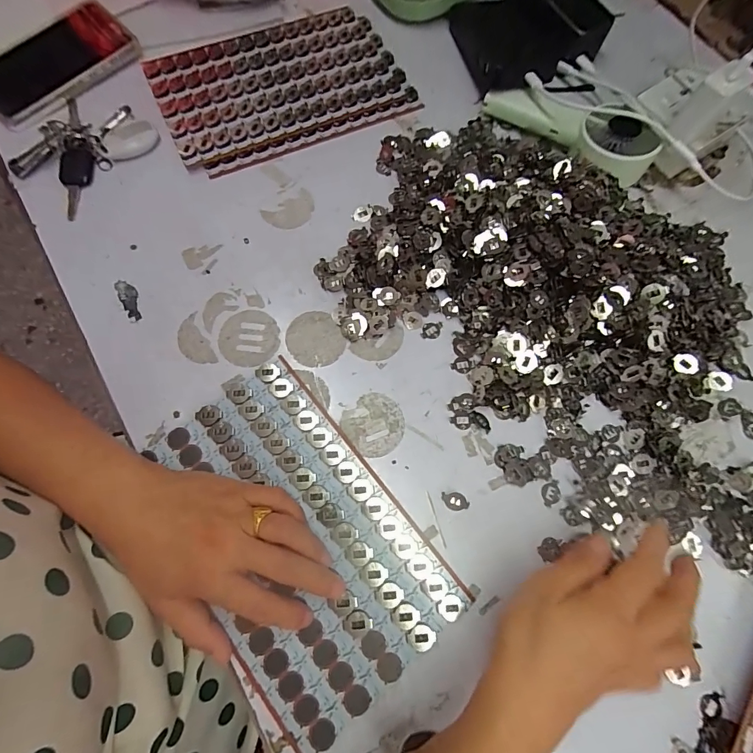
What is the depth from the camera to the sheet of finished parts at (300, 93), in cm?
43.4
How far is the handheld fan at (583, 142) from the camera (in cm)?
40.6
